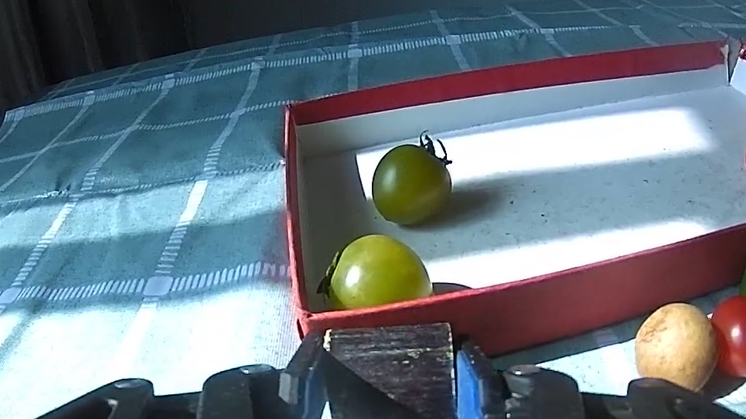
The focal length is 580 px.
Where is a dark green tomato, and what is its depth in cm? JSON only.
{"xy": [410, 186], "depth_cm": 24.7}
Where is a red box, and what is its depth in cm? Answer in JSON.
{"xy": [621, 148], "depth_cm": 30.1}
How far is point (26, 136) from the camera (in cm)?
46.6
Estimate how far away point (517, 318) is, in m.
0.177
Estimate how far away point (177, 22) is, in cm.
124.9
